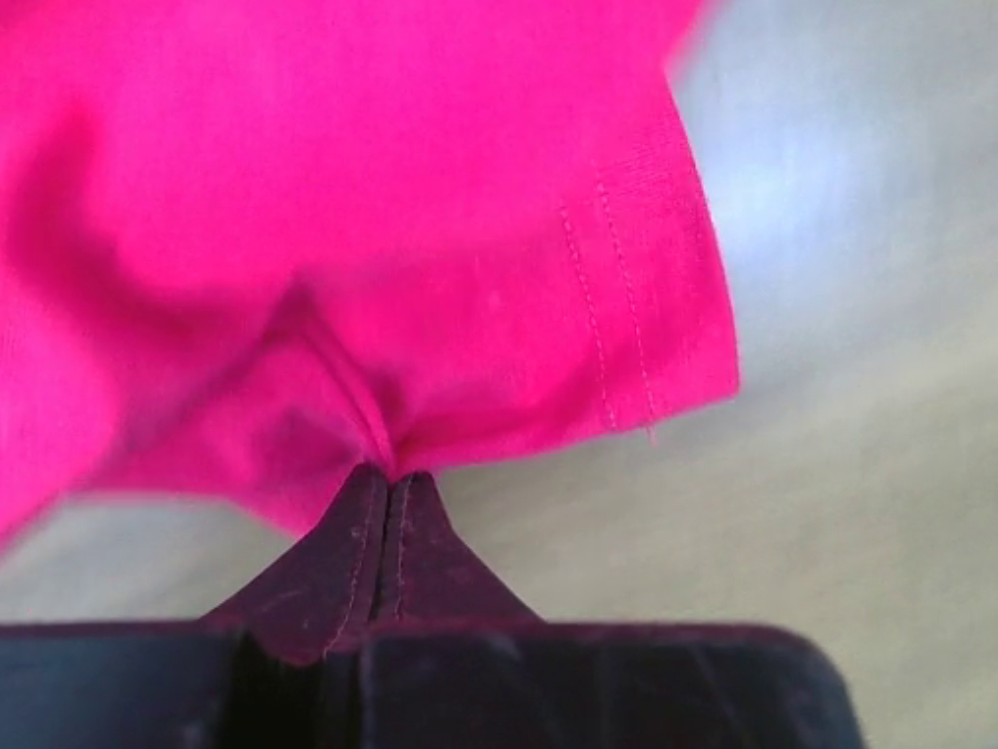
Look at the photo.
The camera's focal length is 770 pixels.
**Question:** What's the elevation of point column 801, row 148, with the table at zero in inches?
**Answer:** 0.0 in

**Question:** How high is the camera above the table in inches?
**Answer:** 5.6 in

